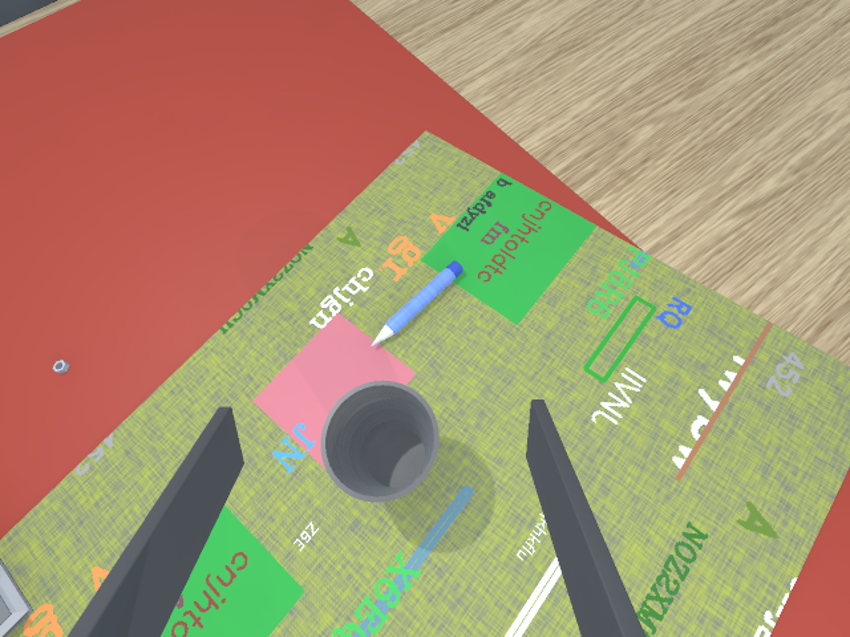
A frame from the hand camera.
If the hand keeps moving straight where it points, how far until the fingertips are level with the marker (centimetres)? Answer in a sentence. Ignoring sideways offset, the marker is ahead of the fingertips along the gripper's axis by 26.7 cm.
Is the cup to the gripper's left or to its right? Answer in a sentence. Compared with the jaws, the cup is off to the left.
If we only count the gripper's forward direction, how far is the cup from the fingertips (centimetres)? Answer in a sentence. The along-axis distance from the fingertips to the cup works out to 19.0 cm.
how far is the marker off the gripper centerline, left or right (centimetres)? Answer in a sentence. Measured sideways from the fingers, the position of the marker is 1.0 cm to the right.
In the tool frame, what's the up-or-down component of the offset to the cup from the tool axis (centimetres)? Answer in a sentence. On the wrist cam picture, the cup is away from where the fingers aim, vertically, by 15.8 cm down.
What forward distance along the gripper's pointing direction separates the fingertips from the nut (centimetres)? Answer in a sentence. The fingertips would draw even with the nut after a forward move of 26.2 cm.
What is the current distance between the fingertips and the spot at (x=747, y=453) (centimetres)? Answer in a sentence. The gap between the jaw tips and the spot at (x=747, y=453) is about 33.3 cm.
how much further forward from the gripper tips to the spot at (x=627, y=279)
Use centimetres. Answer in a sentence. The axial distance from the jaws to the spot at (x=627, y=279) is 28.0 cm.
